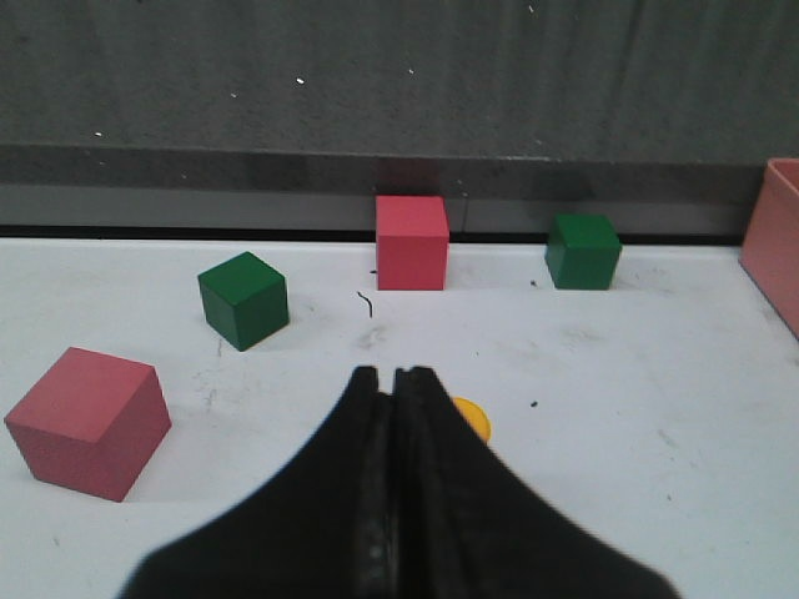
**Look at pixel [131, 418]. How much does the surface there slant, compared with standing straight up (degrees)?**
1

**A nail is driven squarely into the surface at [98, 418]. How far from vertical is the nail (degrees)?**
1

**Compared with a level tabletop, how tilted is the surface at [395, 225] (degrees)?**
2

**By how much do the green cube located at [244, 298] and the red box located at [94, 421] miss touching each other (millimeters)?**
76

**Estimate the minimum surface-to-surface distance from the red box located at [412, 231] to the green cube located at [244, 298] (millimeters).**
83

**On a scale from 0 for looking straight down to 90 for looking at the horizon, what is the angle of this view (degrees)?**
49

